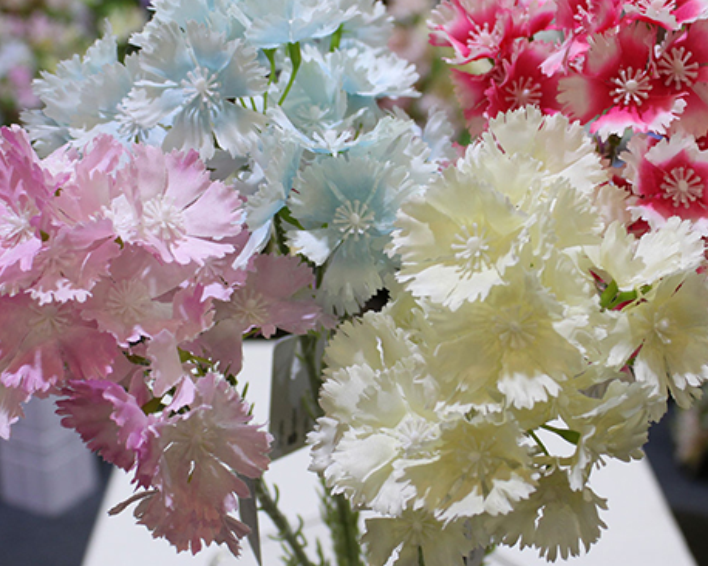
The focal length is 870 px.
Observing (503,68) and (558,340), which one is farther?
(503,68)

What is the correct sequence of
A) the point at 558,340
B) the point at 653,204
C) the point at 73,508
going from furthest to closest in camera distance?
the point at 73,508
the point at 653,204
the point at 558,340

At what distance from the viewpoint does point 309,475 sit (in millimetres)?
592

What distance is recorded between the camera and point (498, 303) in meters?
0.31

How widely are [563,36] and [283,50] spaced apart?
14 centimetres

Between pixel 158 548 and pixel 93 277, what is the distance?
0.59m

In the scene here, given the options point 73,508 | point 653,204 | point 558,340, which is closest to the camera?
point 558,340

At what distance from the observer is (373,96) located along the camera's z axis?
0.43m

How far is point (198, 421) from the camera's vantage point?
337 millimetres

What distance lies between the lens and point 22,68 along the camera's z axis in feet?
5.96

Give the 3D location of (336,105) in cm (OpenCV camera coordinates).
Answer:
(-1, -8, 41)

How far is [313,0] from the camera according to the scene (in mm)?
412

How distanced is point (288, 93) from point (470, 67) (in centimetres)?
9

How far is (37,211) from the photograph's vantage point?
328mm

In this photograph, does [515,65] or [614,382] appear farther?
[515,65]

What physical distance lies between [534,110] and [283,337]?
19 centimetres

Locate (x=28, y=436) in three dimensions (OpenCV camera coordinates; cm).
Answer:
(-65, 31, 173)

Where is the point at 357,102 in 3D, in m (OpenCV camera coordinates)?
(0.00, -0.09, 0.44)

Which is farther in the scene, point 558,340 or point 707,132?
point 707,132

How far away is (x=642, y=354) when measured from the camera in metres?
0.35

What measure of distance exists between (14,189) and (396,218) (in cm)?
15

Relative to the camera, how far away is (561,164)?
351mm

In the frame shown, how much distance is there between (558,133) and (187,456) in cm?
20
